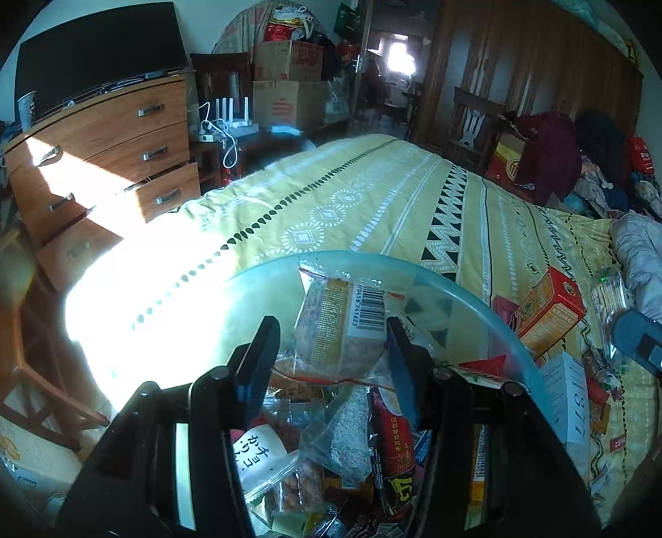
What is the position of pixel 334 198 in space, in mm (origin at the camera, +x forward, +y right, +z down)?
(578, 18, -152)

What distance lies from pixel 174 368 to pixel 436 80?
2.196 meters

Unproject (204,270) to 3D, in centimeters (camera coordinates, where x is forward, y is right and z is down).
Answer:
(35.2, -18.3, 1.1)

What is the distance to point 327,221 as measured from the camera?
503 mm

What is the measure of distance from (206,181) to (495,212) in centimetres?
128.4

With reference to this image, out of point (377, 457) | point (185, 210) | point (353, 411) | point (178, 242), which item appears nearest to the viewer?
point (377, 457)

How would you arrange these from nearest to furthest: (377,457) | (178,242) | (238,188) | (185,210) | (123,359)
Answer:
(377,457)
(123,359)
(178,242)
(185,210)
(238,188)

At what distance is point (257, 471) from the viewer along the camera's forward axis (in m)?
0.112

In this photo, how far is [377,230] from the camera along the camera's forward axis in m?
0.506

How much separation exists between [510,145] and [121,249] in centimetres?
188.5

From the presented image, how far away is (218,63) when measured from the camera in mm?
1015

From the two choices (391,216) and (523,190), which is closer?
(391,216)

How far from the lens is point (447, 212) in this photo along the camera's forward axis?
2.091ft

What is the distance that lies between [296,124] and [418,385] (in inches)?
59.85

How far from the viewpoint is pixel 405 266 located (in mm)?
268

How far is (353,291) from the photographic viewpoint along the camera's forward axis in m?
0.112

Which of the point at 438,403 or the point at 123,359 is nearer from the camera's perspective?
the point at 438,403

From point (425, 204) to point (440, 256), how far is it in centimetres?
21.7

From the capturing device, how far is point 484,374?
0.205 meters

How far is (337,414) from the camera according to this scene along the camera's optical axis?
164 millimetres

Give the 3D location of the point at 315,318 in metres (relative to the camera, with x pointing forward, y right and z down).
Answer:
(0.105, -0.005, 0.023)

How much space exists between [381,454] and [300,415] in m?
0.066

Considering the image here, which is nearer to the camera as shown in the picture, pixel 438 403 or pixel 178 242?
pixel 438 403
